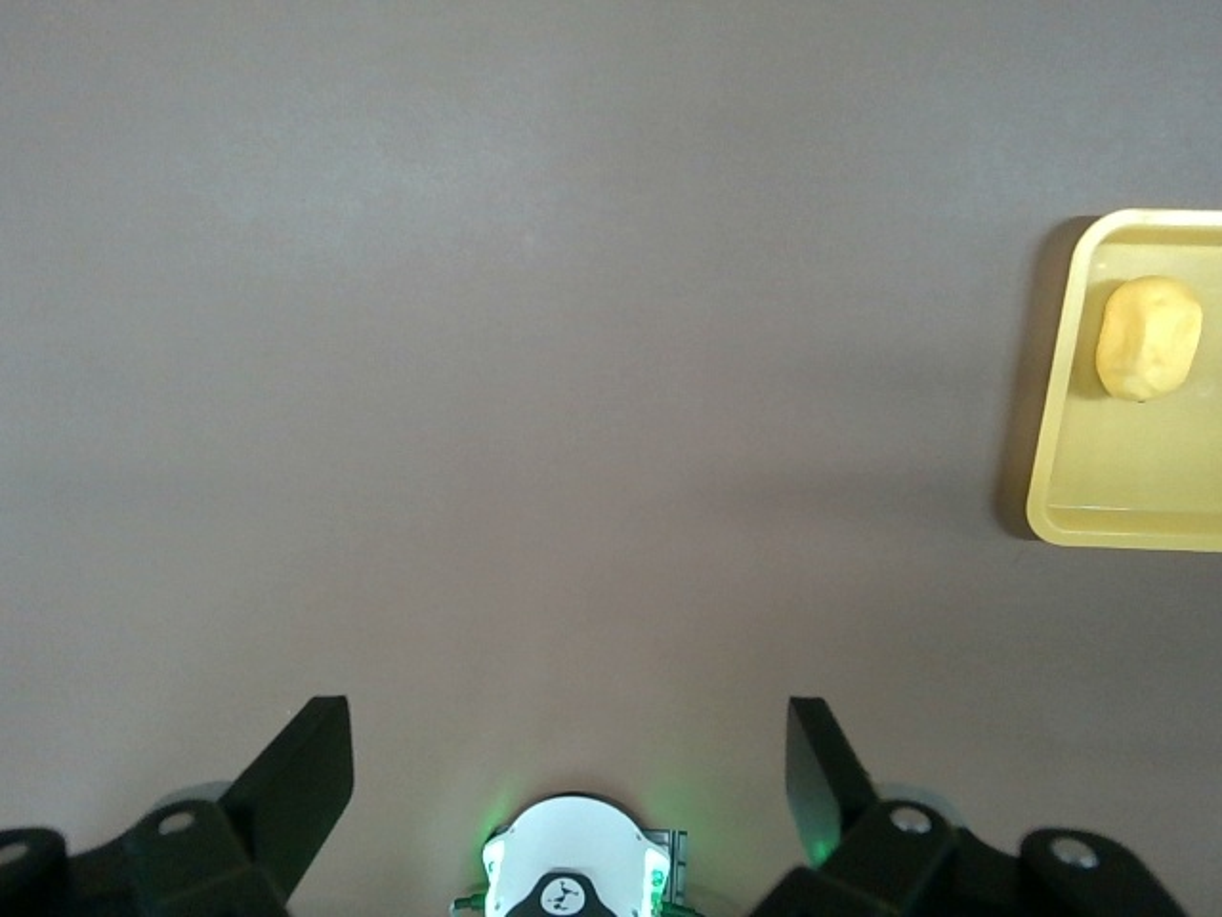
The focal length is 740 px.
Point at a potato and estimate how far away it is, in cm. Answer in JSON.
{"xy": [1146, 339], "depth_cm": 54.4}
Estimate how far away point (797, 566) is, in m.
0.644
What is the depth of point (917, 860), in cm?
9.5
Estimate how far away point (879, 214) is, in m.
0.568
